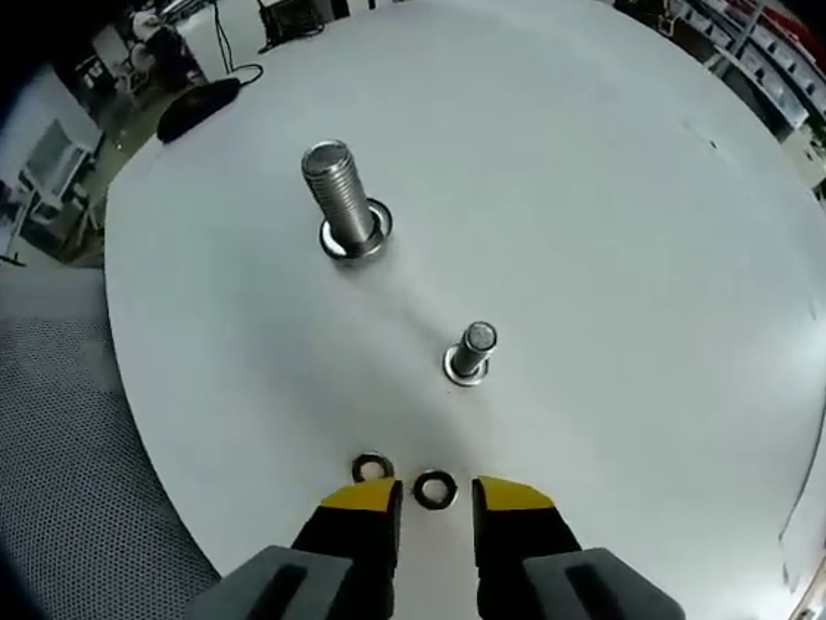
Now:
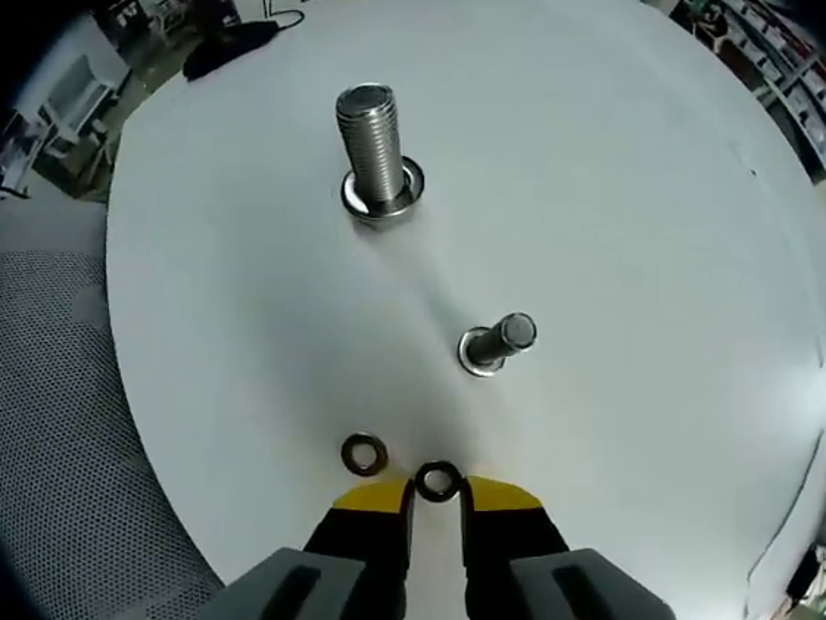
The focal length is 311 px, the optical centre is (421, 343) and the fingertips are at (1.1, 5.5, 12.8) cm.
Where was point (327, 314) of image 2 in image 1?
[323, 349]
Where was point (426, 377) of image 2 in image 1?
[417, 394]
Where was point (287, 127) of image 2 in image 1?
[259, 181]
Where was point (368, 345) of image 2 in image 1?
[363, 373]
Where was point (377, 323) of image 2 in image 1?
[369, 351]
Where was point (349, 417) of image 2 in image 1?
[350, 439]
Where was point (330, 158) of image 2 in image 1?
[305, 207]
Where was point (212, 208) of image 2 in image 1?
[202, 263]
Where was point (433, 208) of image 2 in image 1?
[405, 241]
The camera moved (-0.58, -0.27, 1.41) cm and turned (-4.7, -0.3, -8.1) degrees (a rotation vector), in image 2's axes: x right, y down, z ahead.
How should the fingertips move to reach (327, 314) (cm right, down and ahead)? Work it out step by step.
Same point in image 1: (323, 349)
Lens distortion: small
Without the rotation = (323, 349) rotated by (4.7, 0.3, 8.1) degrees = (326, 310)
Parallax in y = 310 − 314 = -4 px, too small to triangulate
Depth by eye ≈ 13.8 cm
Right of the camera = (x − centre x) × depth ÷ focal length = (327 − 421) × 13.8 ÷ 311 = -4.2 cm
Down from the camera = (y − centre y) × depth ÷ focal length = (314 − 343) × 13.8 ÷ 311 = -1.3 cm
Offset = (right, down, depth) − fingertips = (-4.2, -1.3, 13.8) − (1.1, 5.5, 12.8) = (-5.3, -6.8, 1.0) cm
Between the fingers? no
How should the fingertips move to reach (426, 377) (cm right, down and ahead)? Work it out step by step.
Same point in image 1: (417, 394)
Lens distortion: small
Without the rotation = (417, 394) rotated by (4.7, 0.3, 8.1) degrees = (413, 367)
Parallax in x = 413 − 426 = -13 px
Pixels from centre = 413 − 421 = -8 px
Depth = (focal length × move right − pixels from centre × move ahead) ÷ parallax = (311 × (-0.58) − (-8) × 1.41) ÷ (-13) = (-180.38 − (-11.28)) ÷ (-13) = -169.1 ÷ (-13) = 13.0 cm
Right of the camera = (x − centre x) × depth ÷ focal length = (426 − 421) × 13.0 ÷ 311 = 0.2 cm
Down from the camera = (y − centre y) × depth ÷ focal length = (377 − 343) × 13.0 ÷ 311 = 1.4 cm
Offset = (right, down, depth) − fingertips = (0.2, 1.4, 13.0) − (1.1, 5.5, 12.8) = (-0.9, -4.1, 0.2) cm
Between the fingers? no
